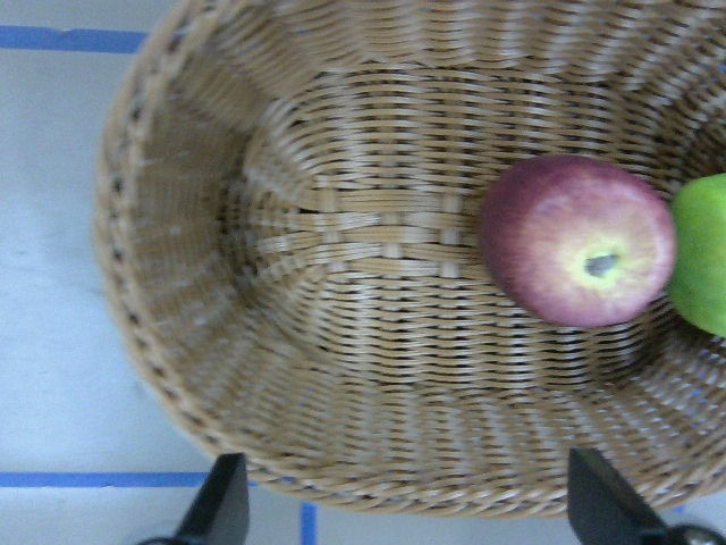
### Find the depth of the red apple at (579, 235). A rough figure will do. Write numbers in words.
Twenty centimetres

### What's the offset between my fingertips and the green apple at (697, 288), per axis of my own frame? A rough figure will do. Write numbers in words.
Right by thirteen centimetres / up by four centimetres / forward by eight centimetres

### How far is the red apple at (579, 235) displaced sideways from the gripper fingers? A rough figure will do. Write numbers in words.
Right by seven centimetres

